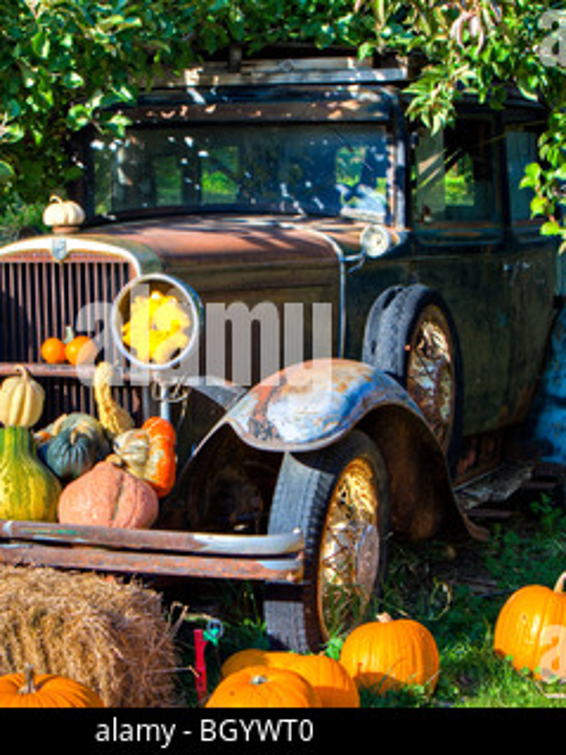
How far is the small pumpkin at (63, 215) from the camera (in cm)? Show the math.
Edges: (42, 213), (85, 213)
True size ≈ 16.8 cm
Size in pixels = 85 - 42 = 43 px
Focal length ≈ 1240 px
Distance from the camera = focal length × true size / size in pixels = 1240 × 16.8 / 43 = 484.5 cm
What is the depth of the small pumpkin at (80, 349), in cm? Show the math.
Edges: (65, 350), (99, 350)
True size ≈ 12.5 cm
Size in pixels = 99 - 65 = 34 px
Distance from the camera = focal length × true size / size in pixels = 1240 × 12.5 / 34 = 455.9 cm
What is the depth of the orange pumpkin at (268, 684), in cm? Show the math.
Edges: (205, 702), (318, 702)
True size ≈ 31.8 cm
Size in pixels = 318 - 205 = 113 px
Distance from the camera = focal length × true size / size in pixels = 1240 × 31.8 / 113 = 349.0 cm
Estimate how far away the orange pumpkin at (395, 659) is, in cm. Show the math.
Edges: (338, 659), (440, 659)
True size ≈ 33.3 cm
Size in pixels = 440 - 338 = 102 px
Distance from the camera = focal length × true size / size in pixels = 1240 × 33.3 / 102 = 404.8 cm
